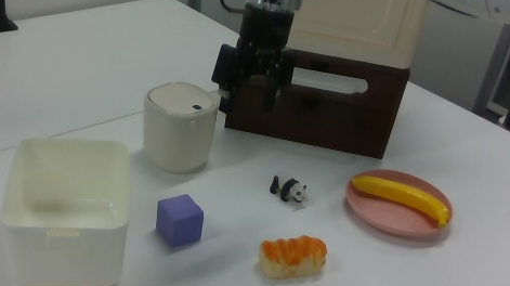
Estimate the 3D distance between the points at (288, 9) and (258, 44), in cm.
6.8
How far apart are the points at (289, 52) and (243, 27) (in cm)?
9.9
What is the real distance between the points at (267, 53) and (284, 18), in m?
0.066
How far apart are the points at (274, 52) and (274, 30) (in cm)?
5.7
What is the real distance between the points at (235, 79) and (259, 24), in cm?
8.8
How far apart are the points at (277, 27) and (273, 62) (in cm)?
6.5
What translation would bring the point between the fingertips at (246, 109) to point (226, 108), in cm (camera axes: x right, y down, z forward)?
-3.3, 0.1, -3.8
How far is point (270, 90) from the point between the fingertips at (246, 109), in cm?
5.4
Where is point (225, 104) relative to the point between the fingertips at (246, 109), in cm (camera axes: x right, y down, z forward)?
-3.5, -0.5, -4.1
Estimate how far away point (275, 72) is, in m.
1.026
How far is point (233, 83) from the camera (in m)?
0.991
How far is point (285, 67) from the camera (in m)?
1.054
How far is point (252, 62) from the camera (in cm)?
99.1
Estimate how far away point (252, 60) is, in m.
0.994
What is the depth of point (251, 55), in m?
0.990
